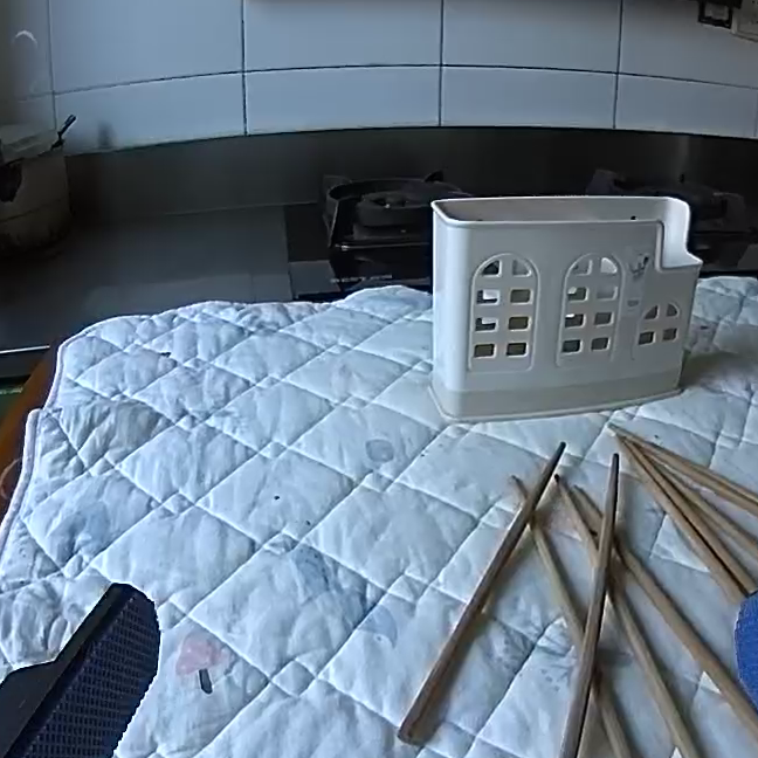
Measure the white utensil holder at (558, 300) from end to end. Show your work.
Actual span ≈ 15.6 cm
Edge pixels: (566, 197), (566, 412)
Span in the image = 412 - 197 = 215 px
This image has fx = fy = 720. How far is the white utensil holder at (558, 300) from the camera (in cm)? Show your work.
Depth = focal length * actual span / span in the image = 720 * 15.6 / 215 = 52.2 cm
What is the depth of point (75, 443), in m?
0.453
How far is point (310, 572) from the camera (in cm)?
36.3
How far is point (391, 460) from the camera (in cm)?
45.9
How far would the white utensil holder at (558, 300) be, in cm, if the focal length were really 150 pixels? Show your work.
Depth = focal length * actual span / span in the image = 150 * 15.6 / 215 = 10.9 cm
